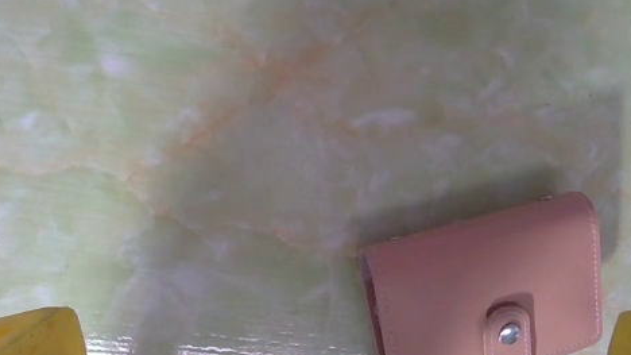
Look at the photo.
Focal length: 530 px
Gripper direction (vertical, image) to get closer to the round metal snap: down.
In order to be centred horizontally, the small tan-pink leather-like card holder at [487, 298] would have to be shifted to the left.
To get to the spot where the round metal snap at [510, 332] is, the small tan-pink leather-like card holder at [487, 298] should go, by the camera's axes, 10 mm right, 14 mm down and 1 mm forward.
